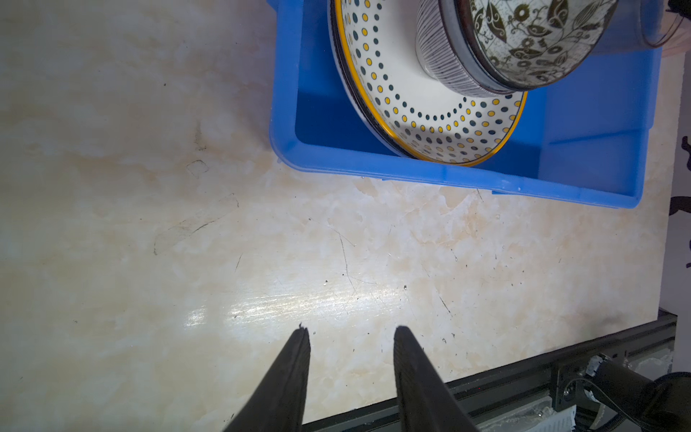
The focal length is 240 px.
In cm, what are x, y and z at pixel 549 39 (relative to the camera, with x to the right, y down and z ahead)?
(14.9, -11.6, 17.9)

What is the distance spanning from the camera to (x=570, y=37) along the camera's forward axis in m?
0.168

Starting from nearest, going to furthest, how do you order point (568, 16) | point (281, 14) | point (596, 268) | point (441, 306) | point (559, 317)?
point (281, 14), point (568, 16), point (441, 306), point (559, 317), point (596, 268)

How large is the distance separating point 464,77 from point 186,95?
0.673 feet

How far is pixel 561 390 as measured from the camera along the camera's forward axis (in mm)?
364

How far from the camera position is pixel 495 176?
0.563 ft

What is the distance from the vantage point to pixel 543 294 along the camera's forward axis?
35.7cm

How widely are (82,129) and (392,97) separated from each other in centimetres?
22.8

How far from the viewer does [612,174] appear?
25.9 cm

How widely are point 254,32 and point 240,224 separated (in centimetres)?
15.0

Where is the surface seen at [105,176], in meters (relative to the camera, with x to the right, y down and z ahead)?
(-0.174, -0.020, 0.173)

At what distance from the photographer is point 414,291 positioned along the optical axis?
0.900 ft

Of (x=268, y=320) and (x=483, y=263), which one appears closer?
(x=268, y=320)

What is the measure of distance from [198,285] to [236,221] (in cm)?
5.7

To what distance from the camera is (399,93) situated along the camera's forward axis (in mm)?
208

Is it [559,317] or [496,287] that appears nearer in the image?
[496,287]

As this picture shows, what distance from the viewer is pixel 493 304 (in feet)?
1.055

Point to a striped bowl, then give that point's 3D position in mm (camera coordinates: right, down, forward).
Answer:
(441, 67), at (66, -93, 172)
